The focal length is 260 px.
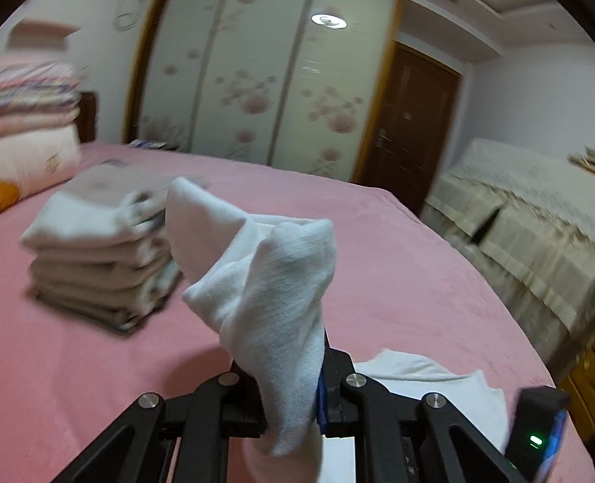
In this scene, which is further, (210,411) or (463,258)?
(463,258)

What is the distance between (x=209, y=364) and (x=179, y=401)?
220mm

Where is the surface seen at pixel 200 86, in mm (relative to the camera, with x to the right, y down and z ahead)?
(-779, -1310, 1800)

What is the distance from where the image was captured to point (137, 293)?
0.859 feet

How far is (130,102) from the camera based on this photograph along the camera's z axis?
1.77m

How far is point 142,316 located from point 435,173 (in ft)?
10.32

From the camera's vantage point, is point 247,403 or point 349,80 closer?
point 247,403

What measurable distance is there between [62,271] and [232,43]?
2184 millimetres

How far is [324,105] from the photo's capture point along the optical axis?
1.88 meters

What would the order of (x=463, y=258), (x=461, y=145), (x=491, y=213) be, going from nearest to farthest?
(x=463, y=258)
(x=491, y=213)
(x=461, y=145)

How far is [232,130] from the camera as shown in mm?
1965

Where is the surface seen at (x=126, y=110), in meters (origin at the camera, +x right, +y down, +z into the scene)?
(-1.510, -1.228, 1.784)

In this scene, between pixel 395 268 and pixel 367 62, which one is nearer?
pixel 395 268

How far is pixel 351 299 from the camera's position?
1.405ft

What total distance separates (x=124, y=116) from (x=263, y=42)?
1.36 metres

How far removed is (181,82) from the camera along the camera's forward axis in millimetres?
1775

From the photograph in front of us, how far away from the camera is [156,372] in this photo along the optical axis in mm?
227

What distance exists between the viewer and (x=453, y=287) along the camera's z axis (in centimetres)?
53.9

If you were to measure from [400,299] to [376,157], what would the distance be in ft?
8.26

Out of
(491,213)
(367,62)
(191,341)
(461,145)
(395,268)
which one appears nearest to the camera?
(191,341)

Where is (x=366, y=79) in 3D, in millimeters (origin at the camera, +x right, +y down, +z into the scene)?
(566, -1318, 1772)

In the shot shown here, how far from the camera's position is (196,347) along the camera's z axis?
0.907ft

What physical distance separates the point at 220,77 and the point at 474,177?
2.03 metres
